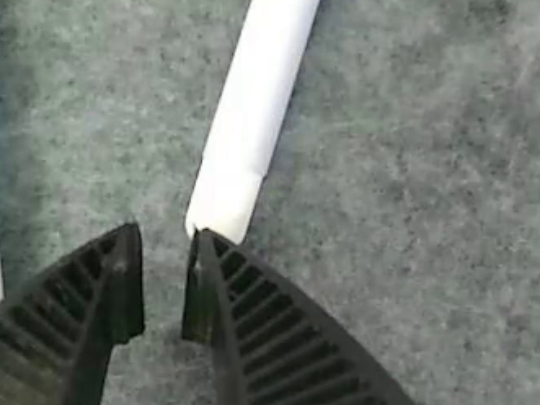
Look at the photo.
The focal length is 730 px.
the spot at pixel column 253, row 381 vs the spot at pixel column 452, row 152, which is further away spot at pixel column 452, row 152
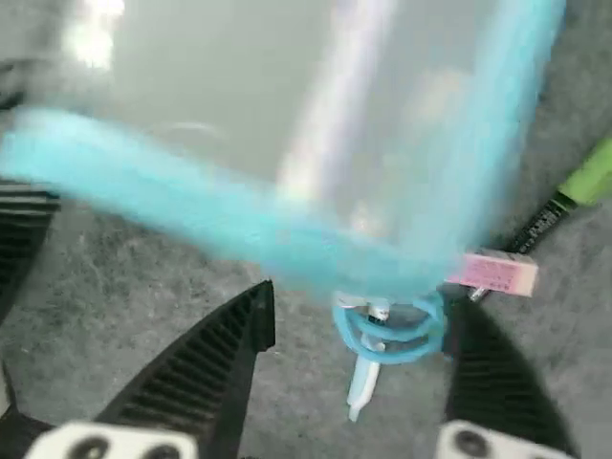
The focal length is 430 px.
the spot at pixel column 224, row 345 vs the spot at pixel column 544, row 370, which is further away spot at pixel column 544, row 370
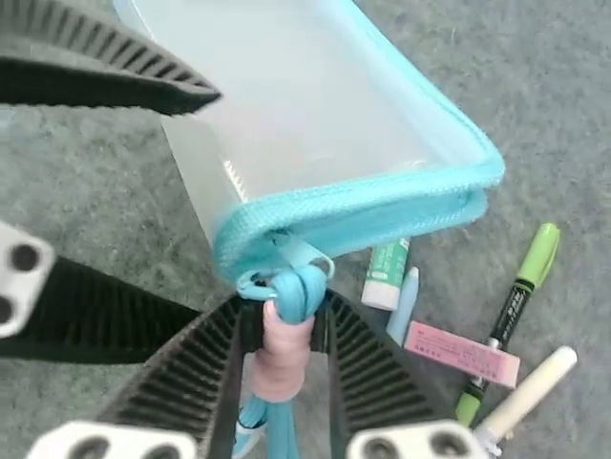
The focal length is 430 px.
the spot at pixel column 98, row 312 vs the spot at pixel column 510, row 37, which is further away spot at pixel column 510, row 37
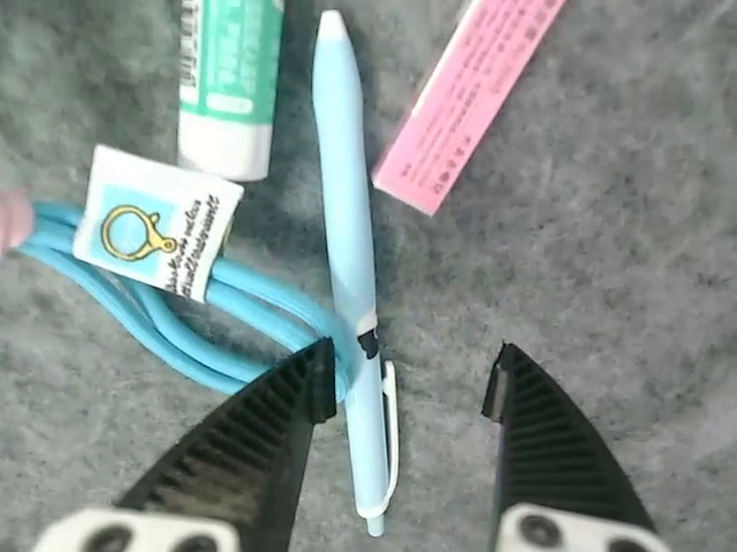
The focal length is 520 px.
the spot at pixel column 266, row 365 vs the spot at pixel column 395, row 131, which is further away spot at pixel column 266, row 365
